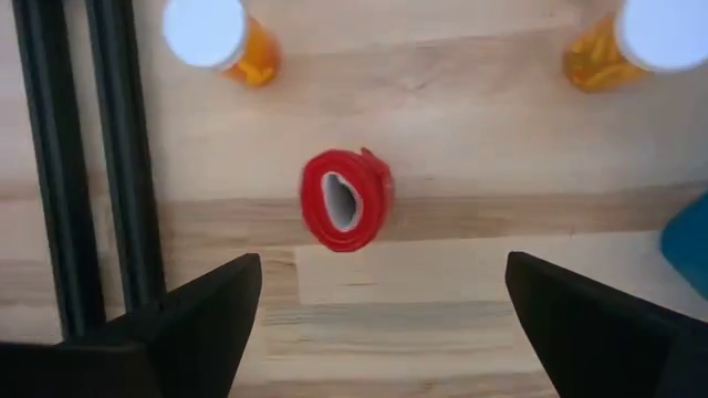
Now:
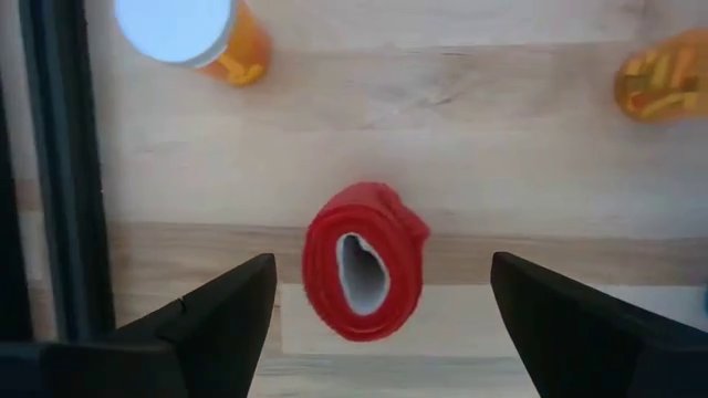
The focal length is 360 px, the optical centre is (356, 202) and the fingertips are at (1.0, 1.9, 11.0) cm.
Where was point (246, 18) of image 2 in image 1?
[257, 27]
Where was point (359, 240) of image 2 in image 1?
[337, 177]
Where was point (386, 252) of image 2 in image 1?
[357, 184]
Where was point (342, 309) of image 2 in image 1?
[328, 226]
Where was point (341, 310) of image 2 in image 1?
[327, 227]
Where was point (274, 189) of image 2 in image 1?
[288, 167]
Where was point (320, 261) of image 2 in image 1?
[311, 194]
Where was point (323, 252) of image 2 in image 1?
[313, 187]
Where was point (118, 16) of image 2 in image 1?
[166, 34]
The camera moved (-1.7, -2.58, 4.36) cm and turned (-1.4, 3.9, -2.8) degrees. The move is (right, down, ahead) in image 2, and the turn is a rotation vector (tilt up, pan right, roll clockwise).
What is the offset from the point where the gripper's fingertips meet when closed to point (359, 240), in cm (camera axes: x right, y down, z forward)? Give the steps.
Same point in image 1: (337, 177)
Lens distortion: small
Corrected for the turn = (337, 177) rotated by (1.4, -3.9, 2.8) degrees = (314, 166)
Parallax in y = 166 - 240 = -74 px
Pixels from centre = 166 - 202 = -36 px
Depth = (focal length × move down - pixels from centre × move ahead) / parallax = (360 × (-2.58) - (-36) × 4.36) / (-74) = (-928.8 - (-156.96)) / (-74) = -771.84 / (-74) = 10.4 cm
Right of the camera = (x - centre x) × depth / focal length = (359 - 356) × 10.4 / 360 = 0.1 cm
Down from the camera = (y - centre y) × depth / focal length = (240 - 202) × 10.4 / 360 = 1.1 cm
From the fingertips = (right, down, depth) - fingertips = (0.1, 1.1, 10.4) - (1.0, 1.9, 11.0) = (-0.9, -0.8, -0.6) cm
Would the fingertips close on that exact spot? yes
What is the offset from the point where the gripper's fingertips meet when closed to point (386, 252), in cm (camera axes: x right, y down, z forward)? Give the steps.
Same point in image 1: (357, 184)
Lens distortion: small
Corrected for the turn = (357, 184) rotated by (1.4, -3.9, 2.8) degrees = (334, 175)
Parallax in y = 175 - 252 = -77 px
Pixels from centre = 175 - 202 = -27 px
Depth = (focal length × move down - pixels from centre × move ahead) / parallax = (360 × (-2.58) - (-27) × 4.36) / (-77) = (-928.8 - (-117.72)) / (-77) = -811.08 / (-77) = 10.5 cm
Right of the camera = (x - centre x) × depth / focal length = (386 - 356) × 10.5 / 360 = 0.9 cm
Down from the camera = (y - centre y) × depth / focal length = (252 - 202) × 10.5 / 360 = 1.5 cm
From the fingertips = (right, down, depth) - fingertips = (0.9, 1.5, 10.5) - (1.0, 1.9, 11.0) = (-0.1, -0.4, -0.5) cm
Would the fingertips close on that exact spot? yes
